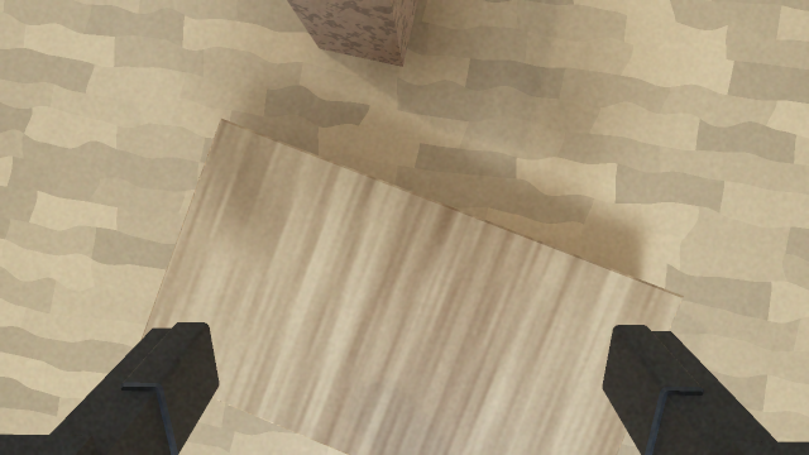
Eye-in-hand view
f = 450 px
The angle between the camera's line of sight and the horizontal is 86 degrees.
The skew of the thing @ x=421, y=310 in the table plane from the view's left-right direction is 21 degrees.
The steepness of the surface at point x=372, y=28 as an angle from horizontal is 90 degrees.
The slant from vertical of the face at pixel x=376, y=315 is 90 degrees.
